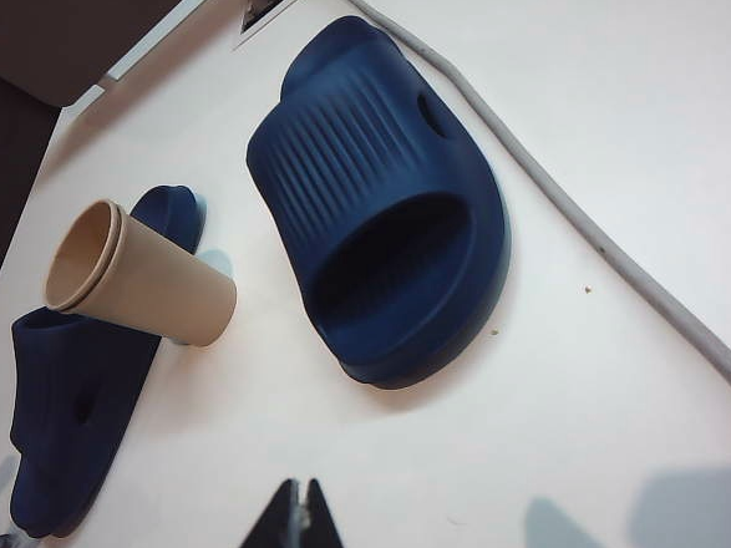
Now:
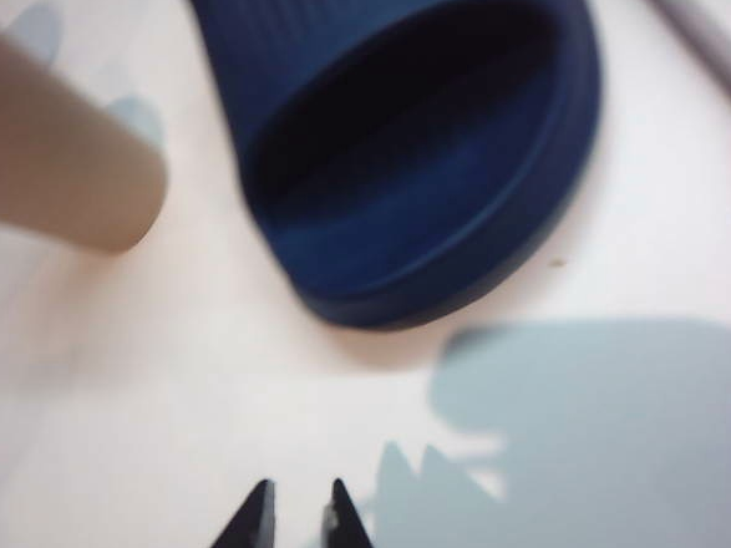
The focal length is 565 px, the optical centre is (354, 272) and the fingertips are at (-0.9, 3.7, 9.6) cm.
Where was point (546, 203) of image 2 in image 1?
[477, 296]
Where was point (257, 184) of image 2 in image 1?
[313, 305]
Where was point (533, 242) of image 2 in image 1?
[475, 319]
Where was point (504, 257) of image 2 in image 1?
[457, 329]
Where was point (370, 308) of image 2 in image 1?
[381, 368]
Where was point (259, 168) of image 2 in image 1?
[314, 296]
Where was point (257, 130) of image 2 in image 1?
[310, 275]
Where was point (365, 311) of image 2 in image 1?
[379, 371]
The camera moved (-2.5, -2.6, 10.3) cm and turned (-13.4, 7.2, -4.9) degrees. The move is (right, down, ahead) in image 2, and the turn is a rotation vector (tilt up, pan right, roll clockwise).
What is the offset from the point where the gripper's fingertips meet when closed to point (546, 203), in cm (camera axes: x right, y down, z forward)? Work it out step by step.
In image 1: (477, 296)
Lens distortion: small
Corrected for the turn = (477, 296) rotated by (13.4, -7.2, 4.9) degrees = (409, 171)
Parallax in x = 409 − 546 = -137 px
Pixels from centre = 409 − 354 = 55 px
Depth = (focal length × move right − pixels from centre × move ahead) ÷ parallax = (565 × (-2.5) − 55 × 10.3) ÷ (-137) = (-1412.5 − 566.5) ÷ (-137) = -1979 ÷ (-137) = 14.4 cm
Right of the camera = (x − centre x) × depth ÷ focal length = (546 − 354) × 14.4 ÷ 565 = 4.9 cm
Down from the camera = (y − centre y) × depth ÷ focal length = (203 − 272) × 14.4 ÷ 565 = -1.8 cm
Offset = (right, down, depth) − fingertips = (4.9, -1.8, 14.4) − (-0.9, 3.7, 9.6) = (5.8, -5.5, 4.8) cm
Is that point where the fingertips would close? no
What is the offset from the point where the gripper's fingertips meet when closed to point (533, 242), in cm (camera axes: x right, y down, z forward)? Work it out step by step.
In image 1: (475, 319)
Lens distortion: small
Corrected for the turn = (475, 319) rotated by (13.4, -7.2, 4.9) degrees = (404, 194)
Parallax in x = 404 − 533 = -129 px
Pixels from centre = 404 − 354 = 50 px
Depth = (focal length × move right − pixels from centre × move ahead) ÷ parallax = (565 × (-2.5) − 50 × 10.3) ÷ (-129) = (-1412.5 − 515) ÷ (-129) = -1927.5 ÷ (-129) = 14.9 cm
Right of the camera = (x − centre x) × depth ÷ focal length = (533 − 354) × 14.9 ÷ 565 = 4.7 cm
Down from the camera = (y − centre y) × depth ÷ focal length = (242 − 272) × 14.9 ÷ 565 = -0.8 cm
Offset = (right, down, depth) − fingertips = (4.7, -0.8, 14.9) − (-0.9, 3.7, 9.6) = (5.6, -4.5, 5.3) cm
Is that point where the fingertips would close? no
